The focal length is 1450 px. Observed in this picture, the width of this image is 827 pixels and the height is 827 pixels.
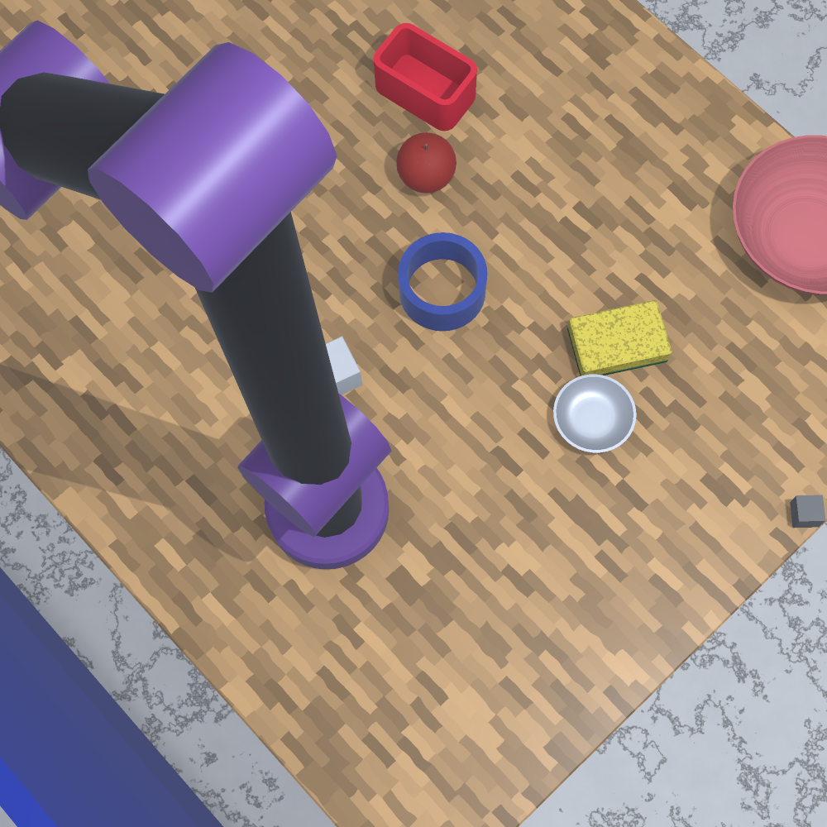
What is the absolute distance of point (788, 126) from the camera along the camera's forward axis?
246.1cm

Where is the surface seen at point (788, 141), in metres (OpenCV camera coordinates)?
(0.408, -0.297, 1.582)

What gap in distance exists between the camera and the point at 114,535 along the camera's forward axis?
1.513 metres

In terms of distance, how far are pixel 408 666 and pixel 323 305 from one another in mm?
405

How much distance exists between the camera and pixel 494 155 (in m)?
1.648

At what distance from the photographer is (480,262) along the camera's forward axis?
155.3cm

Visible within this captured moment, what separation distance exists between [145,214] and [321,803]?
2.618 ft

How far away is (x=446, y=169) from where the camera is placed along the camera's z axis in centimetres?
158.8

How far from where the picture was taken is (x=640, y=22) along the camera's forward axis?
1.700m

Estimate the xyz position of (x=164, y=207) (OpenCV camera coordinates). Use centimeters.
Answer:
(-13.3, -11.0, 78.1)

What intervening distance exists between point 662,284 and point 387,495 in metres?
0.390

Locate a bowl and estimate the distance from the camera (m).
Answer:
(595, 413), 1.545 m

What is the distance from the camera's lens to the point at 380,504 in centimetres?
148.4

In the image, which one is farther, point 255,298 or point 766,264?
point 766,264

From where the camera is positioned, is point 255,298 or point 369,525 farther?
point 369,525

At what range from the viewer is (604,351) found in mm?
1540

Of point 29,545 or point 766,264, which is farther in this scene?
point 29,545

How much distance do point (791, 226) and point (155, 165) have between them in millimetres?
1000
